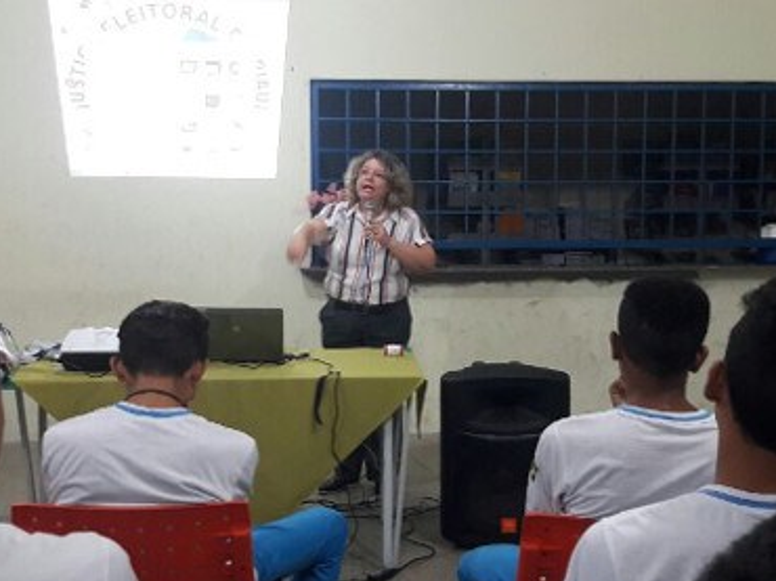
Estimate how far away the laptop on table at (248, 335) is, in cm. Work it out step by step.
Edges: (209, 335), (283, 335)
Physical size: about 26.8 cm
Apparent size = 283 - 209 = 74 px
Focal length: about 1080 px
Distance from the camera = focal length * physical size / apparent size = 1080 * 26.8 / 74 = 391.1 cm
